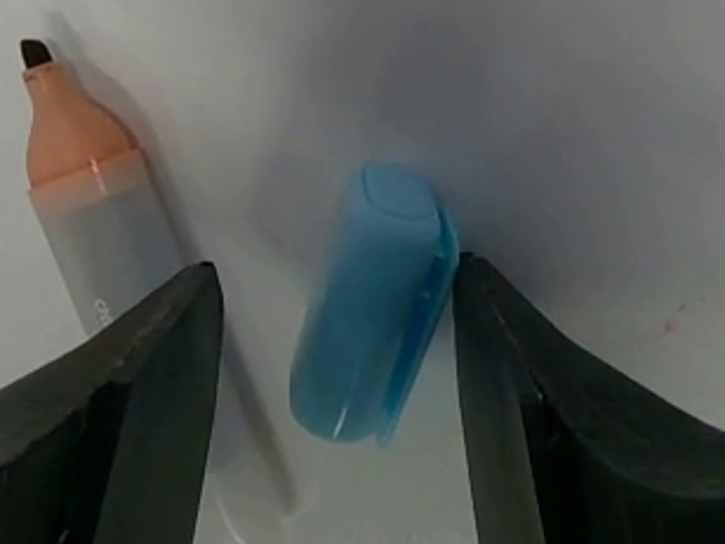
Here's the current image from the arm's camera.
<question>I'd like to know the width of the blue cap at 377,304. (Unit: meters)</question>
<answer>Just about 0.019 m.</answer>
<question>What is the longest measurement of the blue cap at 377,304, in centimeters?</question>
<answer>I make the blue cap at 377,304 about 4.5 cm.</answer>
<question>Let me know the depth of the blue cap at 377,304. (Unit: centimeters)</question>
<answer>It's about 14.2 cm away.</answer>
